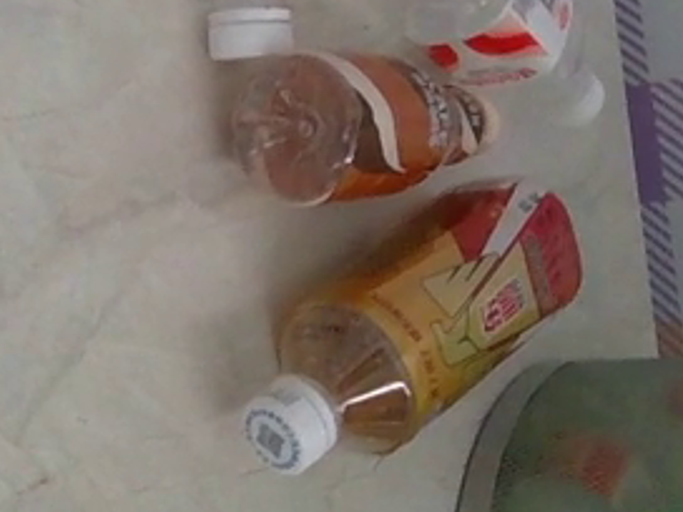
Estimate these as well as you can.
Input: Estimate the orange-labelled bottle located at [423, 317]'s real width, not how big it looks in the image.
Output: around 6.2 cm
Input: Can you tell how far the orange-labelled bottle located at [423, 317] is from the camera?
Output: around 36.6 cm
